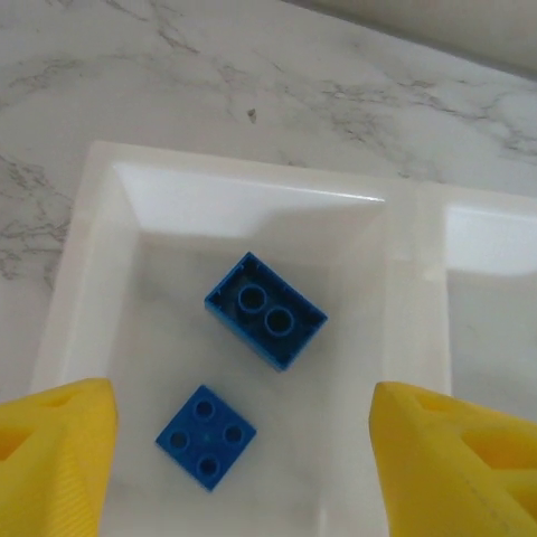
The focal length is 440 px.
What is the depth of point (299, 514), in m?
0.20
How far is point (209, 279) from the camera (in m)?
0.22
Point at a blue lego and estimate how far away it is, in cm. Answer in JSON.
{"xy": [254, 302], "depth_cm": 20.1}
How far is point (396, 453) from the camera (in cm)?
8.1
